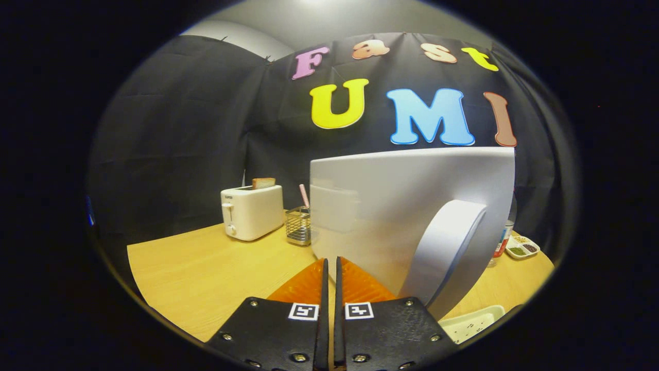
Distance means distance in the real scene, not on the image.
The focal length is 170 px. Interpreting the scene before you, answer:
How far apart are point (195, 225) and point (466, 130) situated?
1401mm

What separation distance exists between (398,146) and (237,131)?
3.020 feet

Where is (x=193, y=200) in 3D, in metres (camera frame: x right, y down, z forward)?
(-0.765, 0.050, 0.683)

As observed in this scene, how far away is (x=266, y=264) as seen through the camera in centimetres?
32.4

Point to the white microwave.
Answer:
(391,206)

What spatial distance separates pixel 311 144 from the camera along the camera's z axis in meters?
0.770

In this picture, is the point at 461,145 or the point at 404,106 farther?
the point at 404,106

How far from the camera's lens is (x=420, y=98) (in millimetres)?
523

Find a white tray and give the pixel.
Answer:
(473, 322)

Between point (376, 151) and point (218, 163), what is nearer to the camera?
point (376, 151)

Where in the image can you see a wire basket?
(298, 226)

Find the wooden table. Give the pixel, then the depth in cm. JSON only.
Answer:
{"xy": [206, 273], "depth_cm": 24.7}

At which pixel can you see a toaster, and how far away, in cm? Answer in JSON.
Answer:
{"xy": [252, 211], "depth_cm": 44.2}

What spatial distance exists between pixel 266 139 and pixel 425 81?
0.902 m

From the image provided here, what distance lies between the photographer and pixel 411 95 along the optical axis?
1.768ft

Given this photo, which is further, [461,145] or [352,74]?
[352,74]

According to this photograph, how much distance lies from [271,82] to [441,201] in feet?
4.157

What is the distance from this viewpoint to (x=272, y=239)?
0.469 m

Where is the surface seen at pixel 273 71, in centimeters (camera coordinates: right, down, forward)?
(-44.6, -101.4, 85.9)

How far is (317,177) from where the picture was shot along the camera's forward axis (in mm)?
324

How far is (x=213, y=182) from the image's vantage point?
78.7 centimetres

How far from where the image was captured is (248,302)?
6.3cm
